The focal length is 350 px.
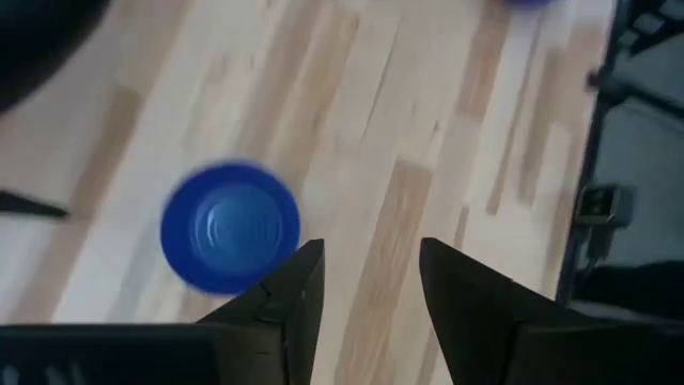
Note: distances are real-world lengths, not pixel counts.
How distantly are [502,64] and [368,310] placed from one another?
0.341 m

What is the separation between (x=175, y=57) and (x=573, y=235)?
49.8 cm

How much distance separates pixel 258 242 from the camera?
0.352 meters

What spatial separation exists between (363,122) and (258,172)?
13.2 cm

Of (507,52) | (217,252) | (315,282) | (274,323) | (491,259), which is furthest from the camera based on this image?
(507,52)

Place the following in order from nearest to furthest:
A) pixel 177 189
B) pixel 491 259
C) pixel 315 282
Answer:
1. pixel 315 282
2. pixel 177 189
3. pixel 491 259

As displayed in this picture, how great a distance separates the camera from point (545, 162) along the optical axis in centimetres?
42.7

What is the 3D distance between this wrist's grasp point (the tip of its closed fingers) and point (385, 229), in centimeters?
27.3

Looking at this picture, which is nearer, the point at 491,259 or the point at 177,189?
the point at 177,189

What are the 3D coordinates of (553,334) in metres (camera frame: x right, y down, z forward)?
(0.031, 0.020, 0.051)

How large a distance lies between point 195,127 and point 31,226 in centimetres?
17.1

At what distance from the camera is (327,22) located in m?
0.393

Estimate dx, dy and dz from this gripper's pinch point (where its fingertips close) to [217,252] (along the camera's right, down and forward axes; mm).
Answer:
(-135, 37, 231)

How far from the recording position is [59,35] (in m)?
0.339

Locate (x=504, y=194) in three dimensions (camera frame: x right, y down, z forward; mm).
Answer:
(192, -3, 412)

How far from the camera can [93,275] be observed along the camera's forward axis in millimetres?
321

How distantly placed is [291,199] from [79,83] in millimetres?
238

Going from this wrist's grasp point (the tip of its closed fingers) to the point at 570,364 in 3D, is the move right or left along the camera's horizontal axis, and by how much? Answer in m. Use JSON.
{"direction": "right", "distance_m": 0.021}

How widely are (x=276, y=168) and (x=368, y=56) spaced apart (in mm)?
168

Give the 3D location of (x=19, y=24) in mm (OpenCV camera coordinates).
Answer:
(-314, -167, 333)

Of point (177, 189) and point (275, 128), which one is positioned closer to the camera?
point (177, 189)

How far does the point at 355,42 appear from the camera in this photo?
39.7cm

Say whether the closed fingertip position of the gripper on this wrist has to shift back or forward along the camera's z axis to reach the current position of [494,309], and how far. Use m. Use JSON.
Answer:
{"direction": "back", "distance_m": 0.045}

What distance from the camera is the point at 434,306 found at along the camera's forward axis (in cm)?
9.4

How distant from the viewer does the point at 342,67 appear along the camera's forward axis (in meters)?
0.391

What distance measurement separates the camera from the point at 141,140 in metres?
0.343

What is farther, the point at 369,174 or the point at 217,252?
the point at 369,174
